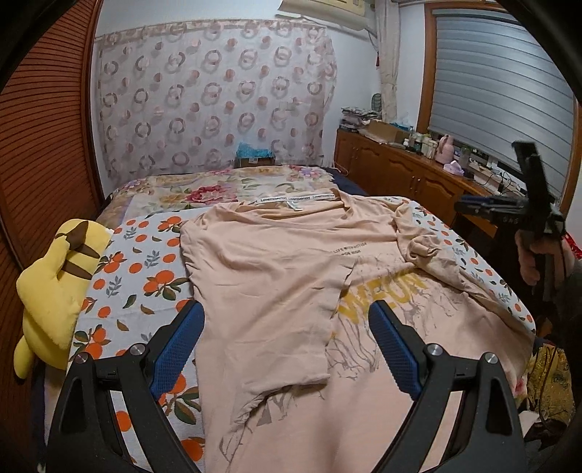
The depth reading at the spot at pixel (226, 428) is 0.119 m.
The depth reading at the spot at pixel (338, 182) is 1.302 m.
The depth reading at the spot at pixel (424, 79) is 1.255 m.
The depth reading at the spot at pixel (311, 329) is 0.199 m.
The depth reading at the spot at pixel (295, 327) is 0.200 m.
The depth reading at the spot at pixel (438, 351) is 0.063 m.
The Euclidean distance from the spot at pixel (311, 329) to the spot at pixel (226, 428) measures 0.118 m.
